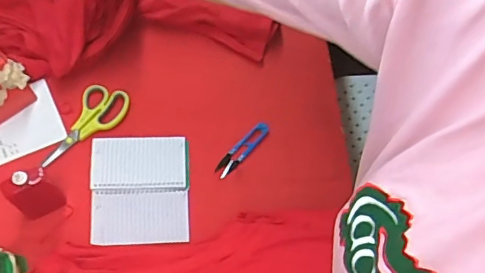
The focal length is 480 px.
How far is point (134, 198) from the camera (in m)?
0.672
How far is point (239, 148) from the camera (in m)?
0.706
